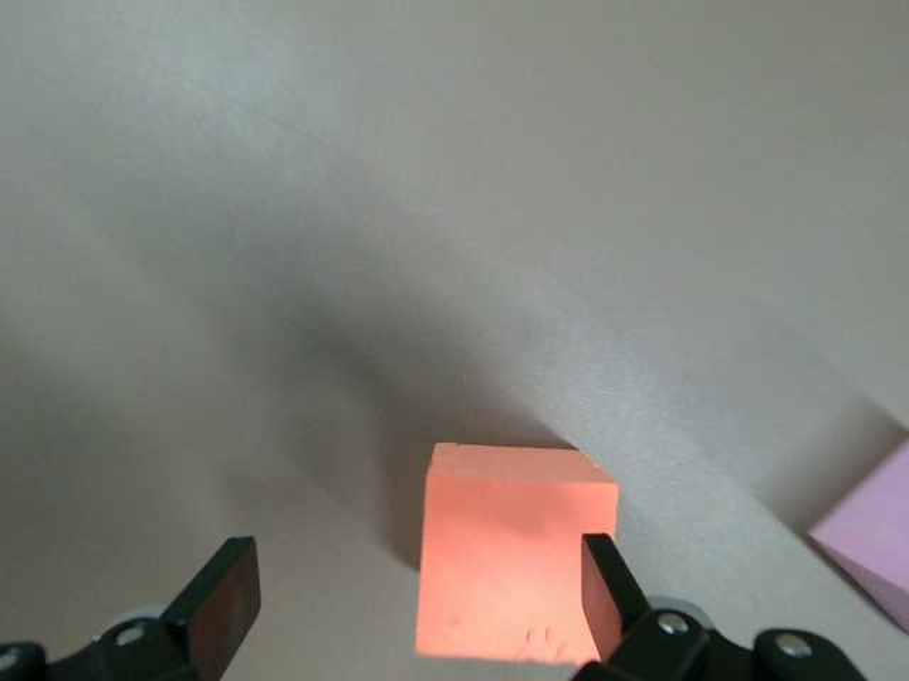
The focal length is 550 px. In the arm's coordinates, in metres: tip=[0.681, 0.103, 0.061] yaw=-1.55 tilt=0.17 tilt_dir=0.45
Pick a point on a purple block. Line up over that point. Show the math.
Purple block: pixel (862, 532)
Going straight down, the gripper lands at: (426, 530)
Gap right in the picture ≈ 0.163 m
Gap up in the picture ≈ -0.012 m
Picture right, in the arm's axes = (cos(yaw), sin(yaw)) = (cos(-1.55), sin(-1.55)) = (0.021, -1.000)
Picture up, in the arm's axes = (-sin(yaw), cos(yaw)) = (1.000, 0.021)
Move = gap right × picture right + gap up × picture up = 0.163 × (0.021, -1.000) + (-0.012) × (1.000, 0.021) = (-0.009, -0.163) m
Target = tip + move = (0.681, 0.103) + (-0.009, -0.163) = (0.672, -0.060) m
Length of the move = √((-0.009)² + (-0.163)²) = 0.163 m
Already lined up (within 0.02 m)? 0.163 ≥ 0.02, so no
